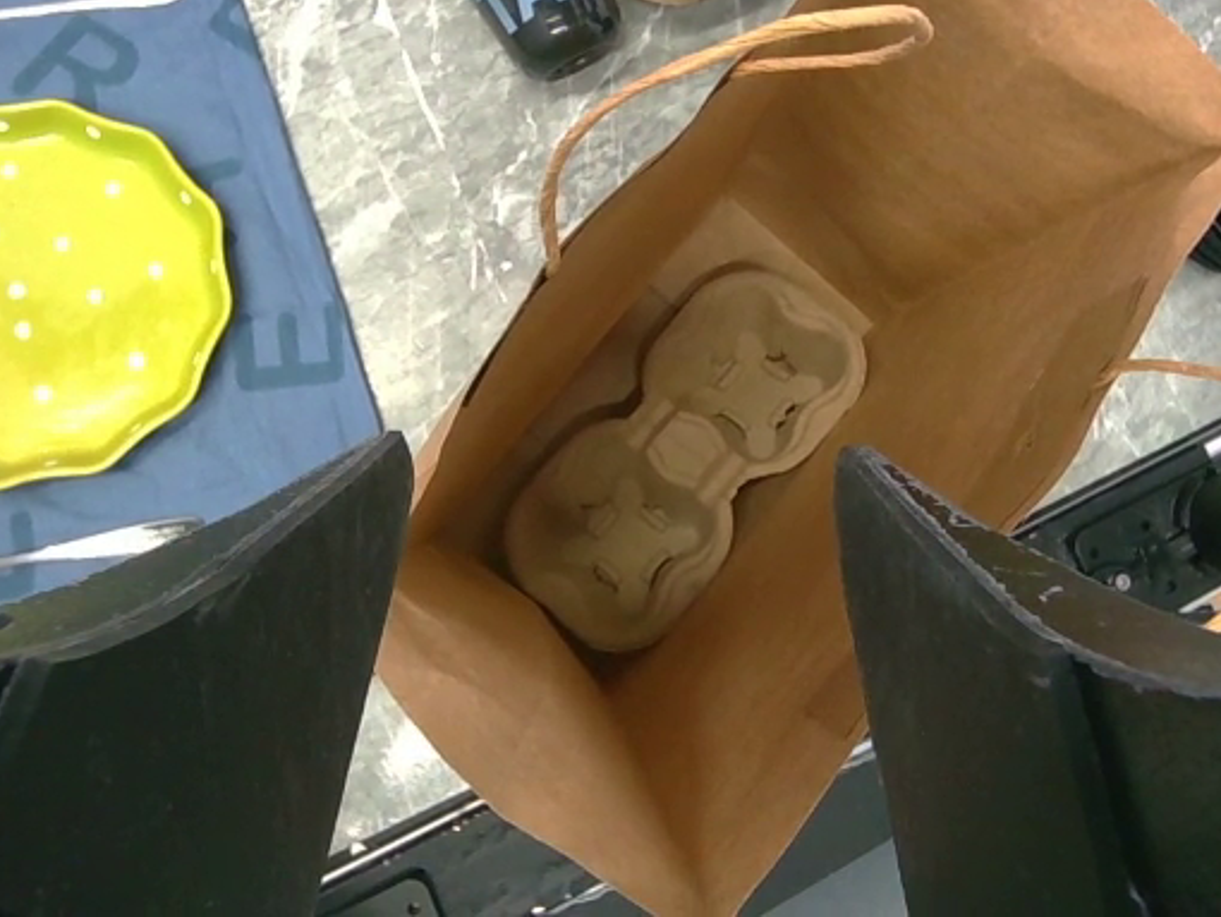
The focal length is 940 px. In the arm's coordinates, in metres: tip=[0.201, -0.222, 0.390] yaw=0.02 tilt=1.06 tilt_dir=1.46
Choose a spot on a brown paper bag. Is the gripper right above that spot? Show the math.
Brown paper bag: pixel (992, 197)
Where the gripper would land: (499, 492)
Error right in the image ≈ 0.180 m
Error up in the image ≈ 0.115 m
Image right, in the arm's axes = (cos(yaw), sin(yaw)) = (cos(0.02), sin(0.02)) = (1.000, 0.020)
Image up, in the arm's axes = (-sin(yaw), cos(yaw)) = (-0.020, 1.000)
Move = error right * image right + error up * image up = 0.180 * (1.000, 0.020) + 0.115 * (-0.020, 1.000) = (0.178, 0.119) m
Target = tip + move = (0.201, -0.222) + (0.178, 0.119) = (0.379, -0.103) m
Length of the move = sqrt(0.178^2 + 0.119^2) = 0.214 m
Lined up (within 0.02 m)? 0.214 >= 0.02, so no
